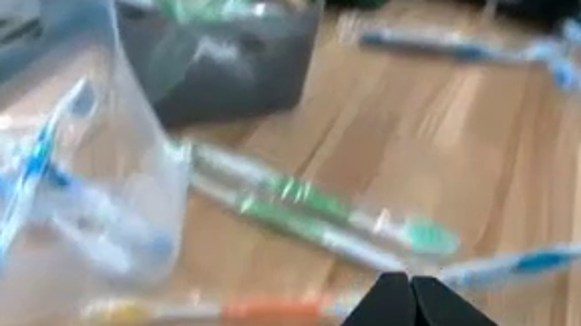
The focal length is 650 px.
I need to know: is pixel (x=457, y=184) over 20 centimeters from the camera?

yep

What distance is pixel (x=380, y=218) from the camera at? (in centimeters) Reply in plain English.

That's 39.9 centimeters.

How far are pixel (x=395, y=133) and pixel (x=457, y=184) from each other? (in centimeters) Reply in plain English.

Around 6.6 centimeters, point to point.

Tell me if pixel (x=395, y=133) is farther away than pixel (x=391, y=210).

yep

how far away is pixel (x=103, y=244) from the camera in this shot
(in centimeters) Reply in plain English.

I'd say 31.4 centimeters.

